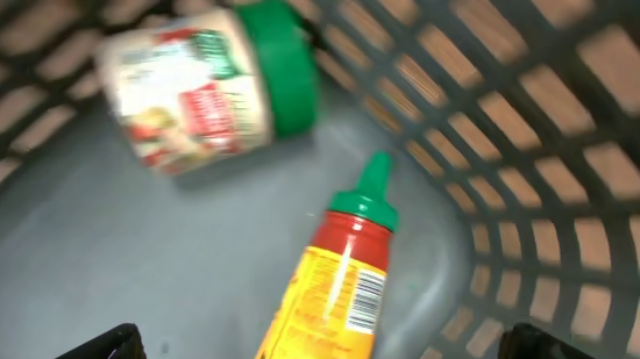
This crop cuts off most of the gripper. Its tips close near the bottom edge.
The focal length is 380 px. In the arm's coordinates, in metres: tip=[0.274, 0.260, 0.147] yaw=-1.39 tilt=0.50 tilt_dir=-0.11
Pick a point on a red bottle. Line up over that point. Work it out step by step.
Red bottle: at (325, 320)
Going straight down, the gripper lands at: (296, 283)
Offset right in the picture ~ 0.012 m
Offset up in the picture ~ -0.015 m
Picture right, in the arm's axes = (cos(yaw), sin(yaw)) = (cos(-1.39), sin(-1.39)) = (0.180, -0.984)
Picture up, in the arm's axes = (-sin(yaw), cos(yaw)) = (0.984, 0.180)
Move = offset right * picture right + offset up * picture up = 0.012 * (0.180, -0.984) + (-0.015) * (0.984, 0.180) = (-0.013, -0.015) m
Goal = tip + move = (0.274, 0.260) + (-0.013, -0.015) = (0.261, 0.245) m
Length of the move = sqrt((-0.013)**2 + (-0.015)**2) = 0.01985 m
Lined up to begin with (within 0.02 m)? 0.01985 < 0.02, so yes
